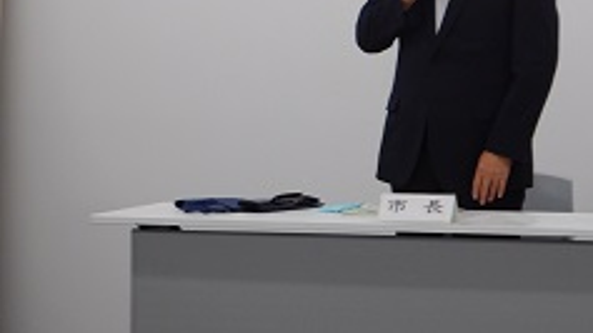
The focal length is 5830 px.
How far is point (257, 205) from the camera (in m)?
15.84
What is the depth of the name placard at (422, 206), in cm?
1548.1
